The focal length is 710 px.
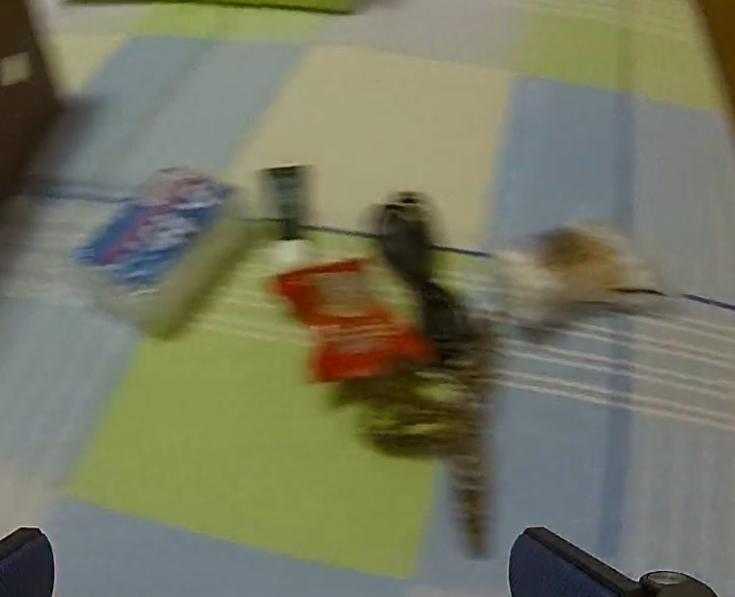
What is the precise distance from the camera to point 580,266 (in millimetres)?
312

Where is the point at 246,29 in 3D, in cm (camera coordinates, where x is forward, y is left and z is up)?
(49.1, 8.1, 19.3)

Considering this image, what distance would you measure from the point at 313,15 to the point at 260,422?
0.331 meters

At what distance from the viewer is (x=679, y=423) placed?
0.289 metres

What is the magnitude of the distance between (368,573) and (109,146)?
0.295 meters

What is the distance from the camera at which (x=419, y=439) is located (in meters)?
0.282

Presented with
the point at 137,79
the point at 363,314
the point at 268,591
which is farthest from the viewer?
the point at 137,79

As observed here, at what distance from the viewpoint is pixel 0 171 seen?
0.368m

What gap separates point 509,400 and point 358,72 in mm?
250

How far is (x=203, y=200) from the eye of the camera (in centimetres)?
33.8

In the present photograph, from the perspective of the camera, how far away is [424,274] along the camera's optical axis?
1.082 feet

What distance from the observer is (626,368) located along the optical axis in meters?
0.307

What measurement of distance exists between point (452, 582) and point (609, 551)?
62mm

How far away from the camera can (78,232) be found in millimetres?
365

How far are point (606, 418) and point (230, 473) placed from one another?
156 millimetres

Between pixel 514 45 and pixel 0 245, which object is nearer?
pixel 0 245

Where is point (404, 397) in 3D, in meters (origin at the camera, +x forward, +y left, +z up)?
(0.293, -0.015, -0.040)

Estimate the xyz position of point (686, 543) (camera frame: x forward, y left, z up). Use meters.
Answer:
(0.253, -0.127, -0.091)

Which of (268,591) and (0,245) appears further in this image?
(0,245)

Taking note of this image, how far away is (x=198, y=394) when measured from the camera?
0.298m

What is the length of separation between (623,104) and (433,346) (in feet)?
0.773

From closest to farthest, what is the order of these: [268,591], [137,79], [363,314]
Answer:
[268,591] < [363,314] < [137,79]
